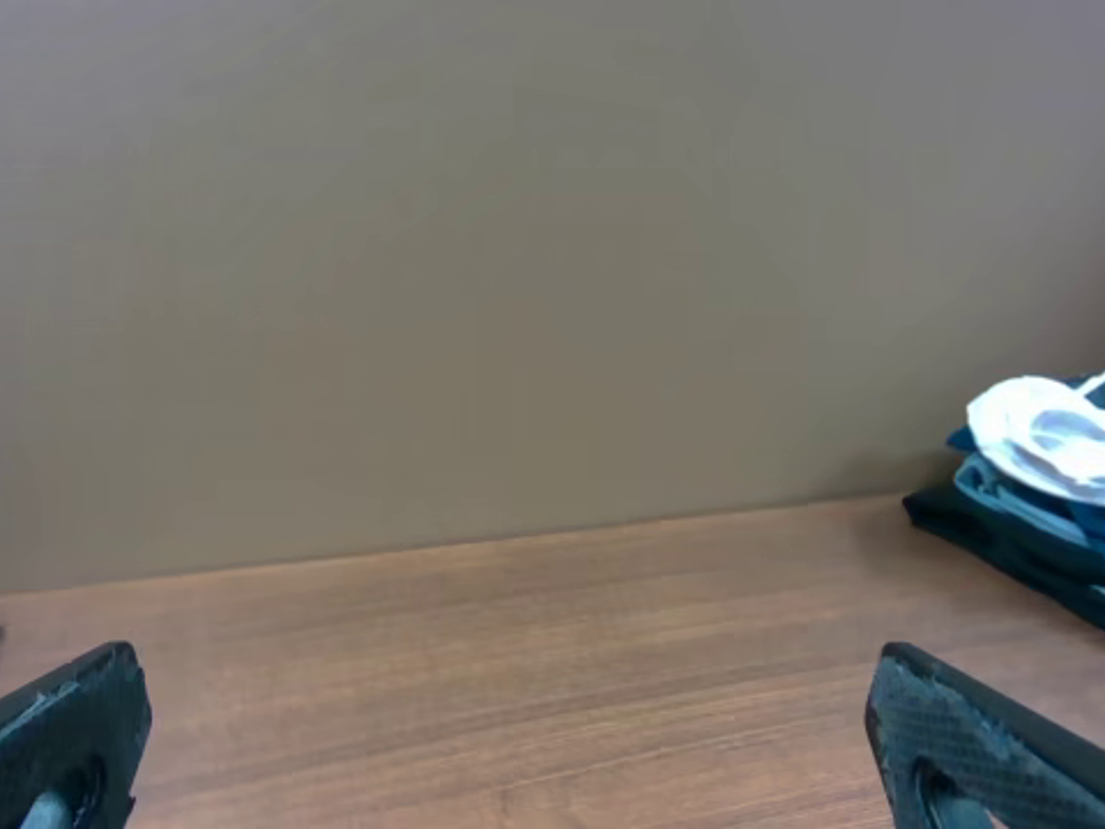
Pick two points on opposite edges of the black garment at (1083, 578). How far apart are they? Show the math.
Actual size: about 4.6 cm
Opposite edges: (1069, 608), (1096, 552)
Size in pixels = sqrt((1096 - 1069)^2 + (608 - 552)^2) = 62 px
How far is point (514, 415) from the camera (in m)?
0.636
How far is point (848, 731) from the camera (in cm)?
44.6
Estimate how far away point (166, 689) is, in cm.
48.9
